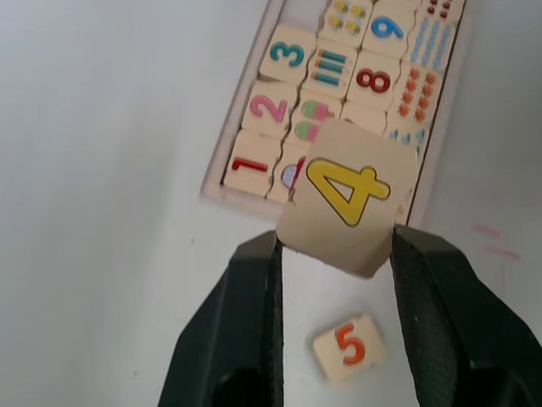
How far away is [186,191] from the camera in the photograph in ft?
0.83

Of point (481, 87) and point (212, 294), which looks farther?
point (481, 87)

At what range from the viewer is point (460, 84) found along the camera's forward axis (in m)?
0.25

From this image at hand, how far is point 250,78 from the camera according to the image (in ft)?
0.84

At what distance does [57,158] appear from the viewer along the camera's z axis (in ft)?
0.85

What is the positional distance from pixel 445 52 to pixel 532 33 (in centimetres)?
6.2

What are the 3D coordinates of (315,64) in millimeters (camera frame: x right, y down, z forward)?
(27, -86, 255)

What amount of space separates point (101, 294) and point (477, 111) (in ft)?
0.82

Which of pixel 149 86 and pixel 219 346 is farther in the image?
pixel 149 86

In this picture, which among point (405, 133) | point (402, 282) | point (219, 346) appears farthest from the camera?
point (405, 133)

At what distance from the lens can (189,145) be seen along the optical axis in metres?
0.26

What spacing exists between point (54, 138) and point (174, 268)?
11.0 centimetres

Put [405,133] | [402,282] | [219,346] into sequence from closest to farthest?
1. [219,346]
2. [402,282]
3. [405,133]

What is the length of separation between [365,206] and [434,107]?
7.10 inches

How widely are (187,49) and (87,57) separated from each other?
64 millimetres

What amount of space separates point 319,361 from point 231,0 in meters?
0.23

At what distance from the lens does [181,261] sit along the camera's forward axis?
0.25 metres

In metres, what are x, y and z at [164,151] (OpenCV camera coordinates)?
(-0.064, -0.031, 0.257)

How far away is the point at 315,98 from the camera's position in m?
0.25

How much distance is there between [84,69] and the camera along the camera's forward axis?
0.879 feet

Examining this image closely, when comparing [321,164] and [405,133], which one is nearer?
[321,164]

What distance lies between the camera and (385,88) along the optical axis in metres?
0.25

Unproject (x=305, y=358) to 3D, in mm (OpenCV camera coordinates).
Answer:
(19, 87, 233)
